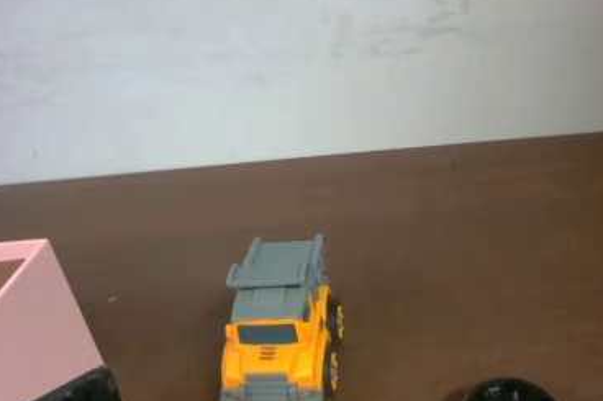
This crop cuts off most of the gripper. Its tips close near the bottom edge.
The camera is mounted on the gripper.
Give me the side offset to the yellow toy at (x=279, y=369), measured from the fingertips. [centimeters] Digits only. Use signs: + is left.

5.3

How much farther forward along the gripper's axis is the yellow toy at (x=279, y=369) than the fingertips? [centimeters] Digits only.

14.6

